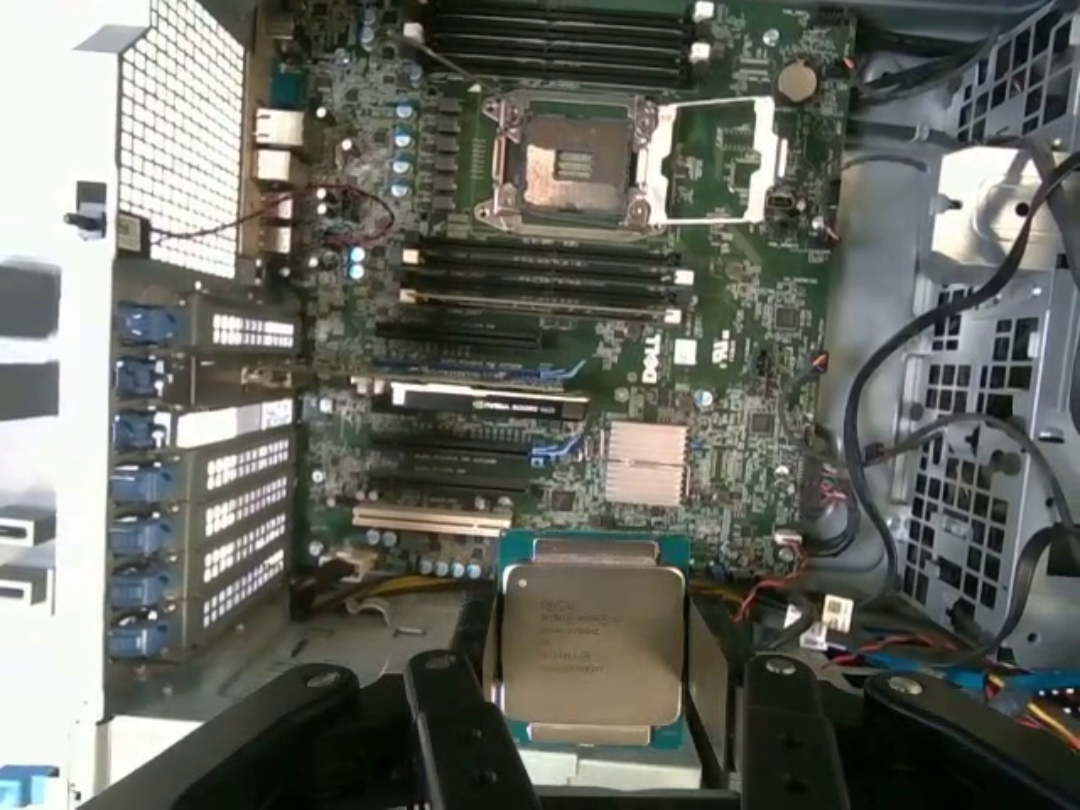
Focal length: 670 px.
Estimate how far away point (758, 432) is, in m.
0.371
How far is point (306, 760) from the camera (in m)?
0.094
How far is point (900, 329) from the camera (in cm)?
36.0
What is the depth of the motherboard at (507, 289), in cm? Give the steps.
Physical size ≈ 29.1 cm
Edges: (296, 289), (827, 289)
Size in pixels = 827 − 296 = 531 px
Distance = focal length × physical size / size in pixels = 670 × 29.1 / 531 = 36.7 cm
